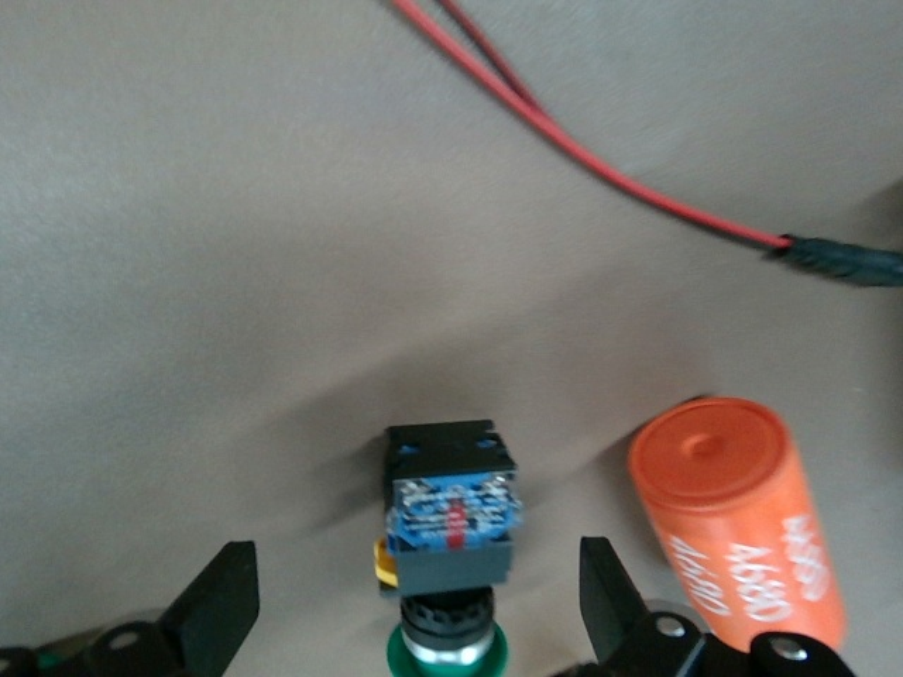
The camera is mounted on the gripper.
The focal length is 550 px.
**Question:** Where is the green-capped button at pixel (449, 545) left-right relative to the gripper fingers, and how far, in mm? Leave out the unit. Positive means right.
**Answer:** 9

